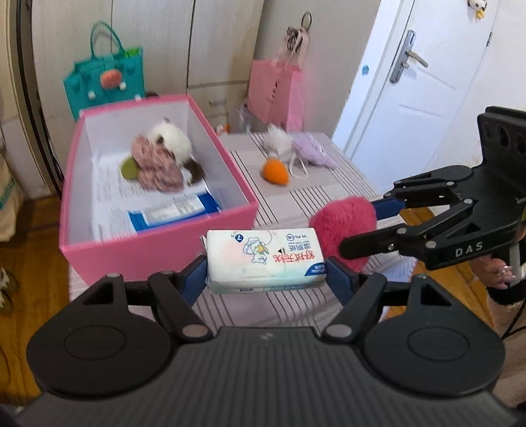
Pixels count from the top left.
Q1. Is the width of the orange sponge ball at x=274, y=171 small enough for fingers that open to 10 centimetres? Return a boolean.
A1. True

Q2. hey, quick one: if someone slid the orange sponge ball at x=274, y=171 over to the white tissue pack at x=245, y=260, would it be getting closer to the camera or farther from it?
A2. Closer.

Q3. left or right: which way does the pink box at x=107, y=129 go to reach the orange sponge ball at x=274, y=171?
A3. Right.

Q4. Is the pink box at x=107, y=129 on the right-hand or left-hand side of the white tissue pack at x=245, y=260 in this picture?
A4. Left.

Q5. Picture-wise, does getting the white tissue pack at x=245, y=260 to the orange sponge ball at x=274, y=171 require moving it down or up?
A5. Up.

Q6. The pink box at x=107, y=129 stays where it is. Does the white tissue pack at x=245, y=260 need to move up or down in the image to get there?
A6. Up.

